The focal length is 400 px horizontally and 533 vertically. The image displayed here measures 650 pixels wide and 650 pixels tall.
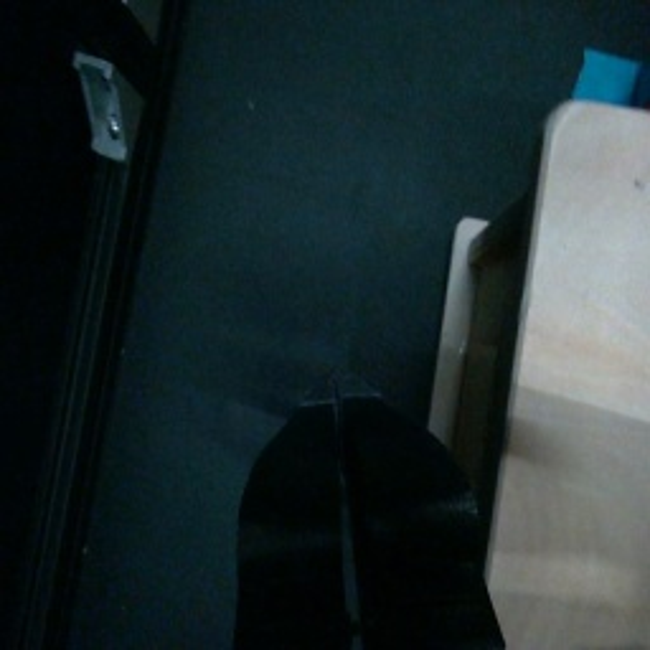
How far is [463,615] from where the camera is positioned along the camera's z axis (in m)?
0.066

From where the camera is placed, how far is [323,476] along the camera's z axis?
83mm

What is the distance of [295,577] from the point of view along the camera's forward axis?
2.77 inches

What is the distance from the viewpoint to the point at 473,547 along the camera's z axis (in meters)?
0.072

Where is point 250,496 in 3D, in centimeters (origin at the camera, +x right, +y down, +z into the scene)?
(-1.4, 2.4, 7.6)

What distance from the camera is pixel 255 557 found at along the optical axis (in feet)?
0.231

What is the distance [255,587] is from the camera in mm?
70

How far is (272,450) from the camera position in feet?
0.302

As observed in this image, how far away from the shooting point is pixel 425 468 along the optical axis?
0.261ft

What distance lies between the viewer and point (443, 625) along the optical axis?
0.065 m
